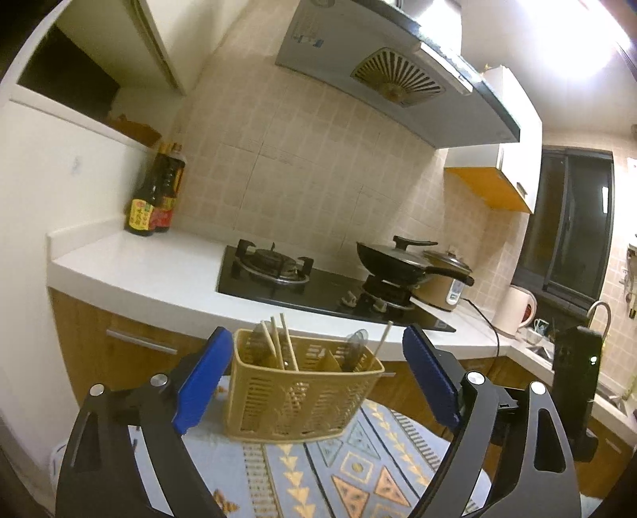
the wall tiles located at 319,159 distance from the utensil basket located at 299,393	85.1cm
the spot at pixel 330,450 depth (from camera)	27.7cm
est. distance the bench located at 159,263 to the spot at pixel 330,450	46.5cm
